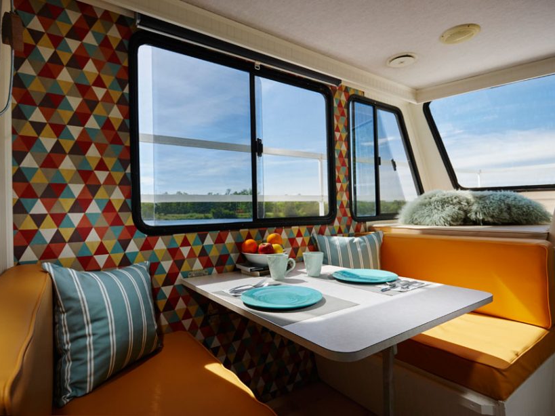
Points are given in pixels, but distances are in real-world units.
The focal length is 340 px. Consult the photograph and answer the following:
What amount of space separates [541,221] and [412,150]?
1.41 meters

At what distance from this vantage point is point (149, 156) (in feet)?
6.34

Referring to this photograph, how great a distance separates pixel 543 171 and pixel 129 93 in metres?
3.49

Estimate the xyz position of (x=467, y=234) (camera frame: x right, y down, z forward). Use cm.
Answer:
(133, 18, 239)

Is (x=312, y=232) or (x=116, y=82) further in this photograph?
(x=312, y=232)

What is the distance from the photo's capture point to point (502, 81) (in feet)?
9.69

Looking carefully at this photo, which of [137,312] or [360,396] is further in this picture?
[360,396]

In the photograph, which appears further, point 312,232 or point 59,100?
point 312,232

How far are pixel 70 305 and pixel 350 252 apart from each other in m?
1.82

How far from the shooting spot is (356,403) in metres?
2.14

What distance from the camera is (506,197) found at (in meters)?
2.69

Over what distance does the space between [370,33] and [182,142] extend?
4.68 ft

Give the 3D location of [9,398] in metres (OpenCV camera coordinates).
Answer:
(-0.37, 0.26, 0.46)

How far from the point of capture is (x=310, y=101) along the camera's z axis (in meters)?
2.83

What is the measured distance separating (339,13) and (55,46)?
1.53m

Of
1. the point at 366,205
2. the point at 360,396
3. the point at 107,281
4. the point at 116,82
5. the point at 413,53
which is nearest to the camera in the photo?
the point at 107,281

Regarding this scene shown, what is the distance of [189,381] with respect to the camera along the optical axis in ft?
4.27

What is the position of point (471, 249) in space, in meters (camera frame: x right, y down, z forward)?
(1.23, 0.26, 2.15)

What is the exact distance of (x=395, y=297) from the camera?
4.62ft

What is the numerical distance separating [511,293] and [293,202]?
1.53m

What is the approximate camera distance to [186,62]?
82.6 inches

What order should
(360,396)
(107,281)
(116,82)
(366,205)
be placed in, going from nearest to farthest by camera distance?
(107,281) → (116,82) → (360,396) → (366,205)

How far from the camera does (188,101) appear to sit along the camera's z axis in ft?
6.92
